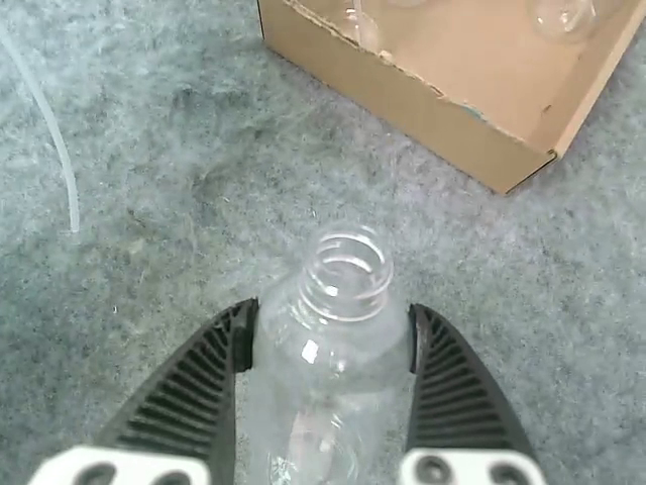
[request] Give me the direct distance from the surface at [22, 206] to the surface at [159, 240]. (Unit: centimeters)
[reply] Close to 7.0 centimetres.
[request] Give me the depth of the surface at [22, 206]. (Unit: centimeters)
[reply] About 22.4 centimetres from the camera.
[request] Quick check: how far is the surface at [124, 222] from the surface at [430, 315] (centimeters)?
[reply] I get 16.4 centimetres.
